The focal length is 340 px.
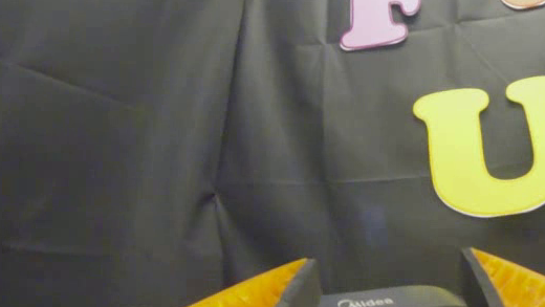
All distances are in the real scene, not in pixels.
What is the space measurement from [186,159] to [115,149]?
204 millimetres

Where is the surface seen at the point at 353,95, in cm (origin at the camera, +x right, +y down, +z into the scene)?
(21.5, -17.4, 86.4)

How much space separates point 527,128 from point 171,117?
89.3 cm

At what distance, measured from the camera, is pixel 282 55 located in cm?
102.2

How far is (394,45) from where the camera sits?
0.839m

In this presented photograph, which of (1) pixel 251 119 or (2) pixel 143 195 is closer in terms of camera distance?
(2) pixel 143 195

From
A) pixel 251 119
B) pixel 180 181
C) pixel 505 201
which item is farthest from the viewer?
pixel 251 119

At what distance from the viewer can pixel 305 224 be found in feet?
2.723

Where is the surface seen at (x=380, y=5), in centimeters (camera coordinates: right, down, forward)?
(31.3, -51.4, 89.4)

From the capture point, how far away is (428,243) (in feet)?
2.246

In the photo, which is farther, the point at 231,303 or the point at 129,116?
the point at 129,116

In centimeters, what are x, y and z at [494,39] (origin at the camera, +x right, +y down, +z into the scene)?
(56.3, -32.9, 67.8)

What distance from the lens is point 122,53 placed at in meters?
0.784

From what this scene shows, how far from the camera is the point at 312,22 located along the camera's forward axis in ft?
3.288

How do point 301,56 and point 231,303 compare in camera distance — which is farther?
point 301,56

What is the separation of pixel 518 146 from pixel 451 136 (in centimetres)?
16.5

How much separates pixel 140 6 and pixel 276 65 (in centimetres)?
47.3

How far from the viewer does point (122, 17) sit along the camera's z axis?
79.0 centimetres

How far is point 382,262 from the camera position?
0.729 meters

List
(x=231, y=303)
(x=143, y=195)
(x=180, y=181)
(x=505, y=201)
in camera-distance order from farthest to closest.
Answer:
1. (x=180, y=181)
2. (x=143, y=195)
3. (x=505, y=201)
4. (x=231, y=303)

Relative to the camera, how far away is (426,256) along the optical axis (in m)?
0.682

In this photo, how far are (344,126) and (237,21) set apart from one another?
0.641 m

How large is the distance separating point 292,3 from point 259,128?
0.530 m
